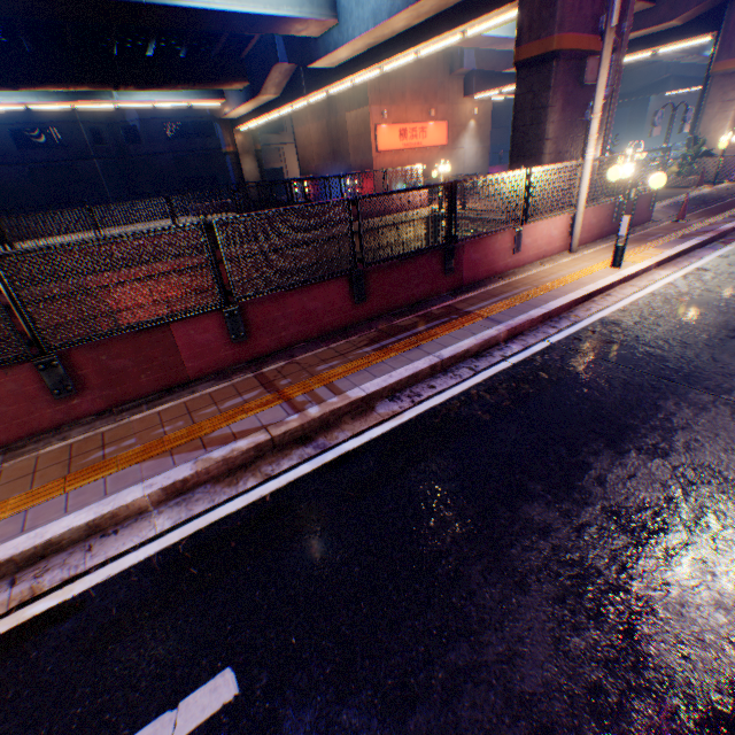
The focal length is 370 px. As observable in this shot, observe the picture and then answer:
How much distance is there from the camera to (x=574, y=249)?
9953mm

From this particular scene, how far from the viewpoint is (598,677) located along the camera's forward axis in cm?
229

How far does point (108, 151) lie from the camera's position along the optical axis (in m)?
37.4

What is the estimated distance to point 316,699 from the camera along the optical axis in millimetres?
2332

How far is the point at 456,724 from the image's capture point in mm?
2168

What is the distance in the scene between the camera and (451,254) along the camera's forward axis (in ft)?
25.4

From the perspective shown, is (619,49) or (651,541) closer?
(651,541)

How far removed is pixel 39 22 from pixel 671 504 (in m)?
26.2

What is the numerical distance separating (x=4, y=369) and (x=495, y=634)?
586 cm

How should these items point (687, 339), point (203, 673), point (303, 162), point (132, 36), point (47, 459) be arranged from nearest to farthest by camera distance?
point (203, 673) → point (47, 459) → point (687, 339) → point (132, 36) → point (303, 162)

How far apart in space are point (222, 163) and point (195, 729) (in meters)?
50.1

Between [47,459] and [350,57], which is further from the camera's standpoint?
[350,57]

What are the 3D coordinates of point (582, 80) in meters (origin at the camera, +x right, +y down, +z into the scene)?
(5.97, -7.94, 10.19)

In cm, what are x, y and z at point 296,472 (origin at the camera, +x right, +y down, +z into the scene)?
(-79, 118, 411)

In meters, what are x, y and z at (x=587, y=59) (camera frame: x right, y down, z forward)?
(5.95, -8.34, 9.95)

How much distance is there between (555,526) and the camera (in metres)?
3.22

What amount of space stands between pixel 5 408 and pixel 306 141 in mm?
34697

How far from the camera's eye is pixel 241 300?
5520mm

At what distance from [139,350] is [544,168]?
893cm

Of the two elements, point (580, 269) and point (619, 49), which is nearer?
point (580, 269)

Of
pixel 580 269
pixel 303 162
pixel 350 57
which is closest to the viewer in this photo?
pixel 580 269

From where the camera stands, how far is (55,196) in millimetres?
35344

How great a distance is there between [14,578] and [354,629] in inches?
123
